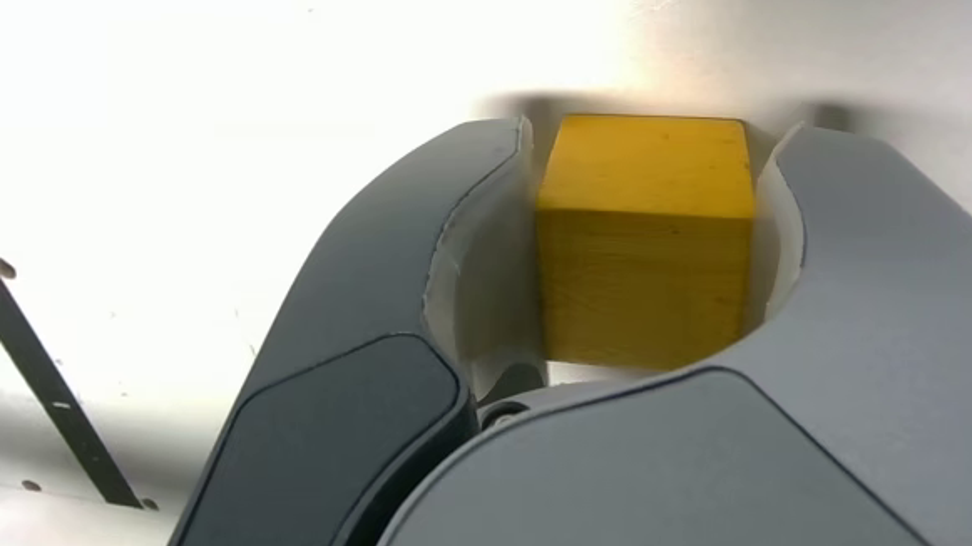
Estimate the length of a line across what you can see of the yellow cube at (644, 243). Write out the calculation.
Actual size: about 5.3 cm
Opposite edges: (641, 365), (648, 118)
Apparent size = sqrt((648 - 641)^2 + (365 - 118)^2) = 247 px
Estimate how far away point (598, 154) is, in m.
0.133
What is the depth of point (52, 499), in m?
0.312
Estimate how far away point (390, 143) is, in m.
0.168
